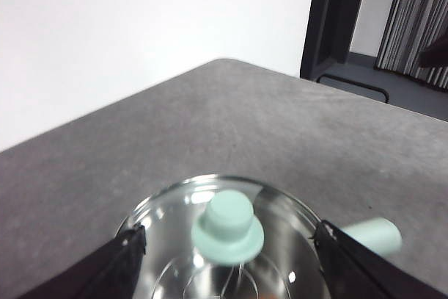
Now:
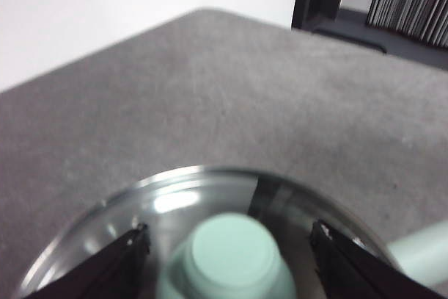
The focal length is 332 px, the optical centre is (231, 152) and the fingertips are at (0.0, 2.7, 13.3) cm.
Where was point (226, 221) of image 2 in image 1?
[230, 194]
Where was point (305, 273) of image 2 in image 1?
[280, 251]
